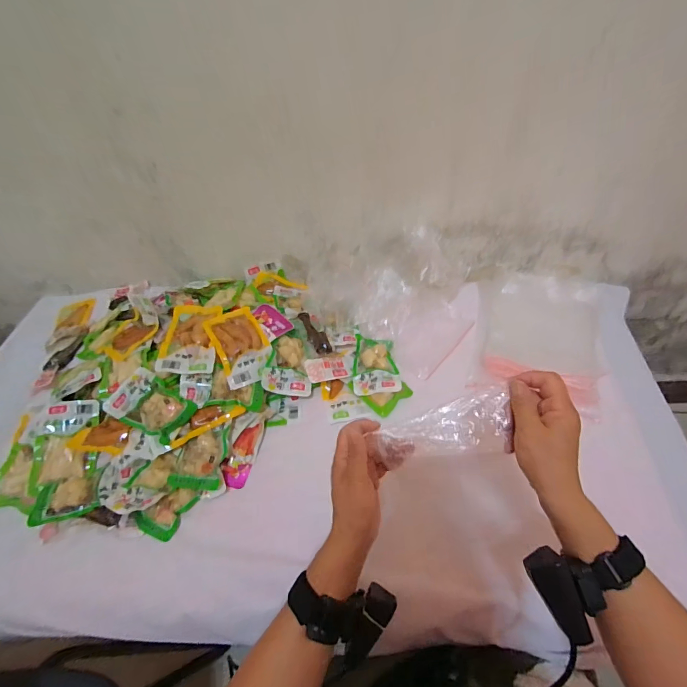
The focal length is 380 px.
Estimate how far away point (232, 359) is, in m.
0.608
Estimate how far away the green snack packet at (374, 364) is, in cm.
65.3
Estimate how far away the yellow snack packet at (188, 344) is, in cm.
61.6
